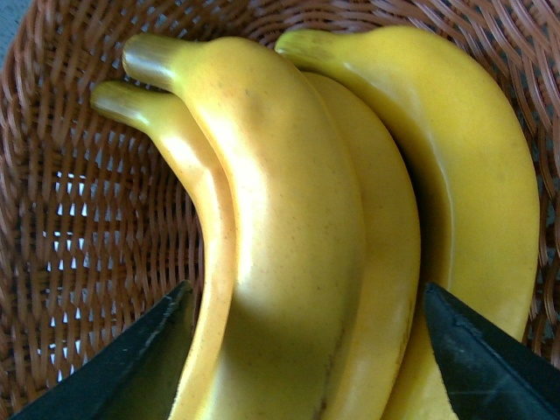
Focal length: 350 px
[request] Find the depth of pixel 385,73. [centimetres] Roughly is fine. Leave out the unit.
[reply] 12
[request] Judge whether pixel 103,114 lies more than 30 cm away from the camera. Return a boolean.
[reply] False
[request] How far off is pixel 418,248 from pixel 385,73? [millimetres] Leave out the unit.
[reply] 62
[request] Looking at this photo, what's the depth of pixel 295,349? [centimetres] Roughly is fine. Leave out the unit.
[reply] 8
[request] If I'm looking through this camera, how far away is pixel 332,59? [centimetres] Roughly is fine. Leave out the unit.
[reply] 13
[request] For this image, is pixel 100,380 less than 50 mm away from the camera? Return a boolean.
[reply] False
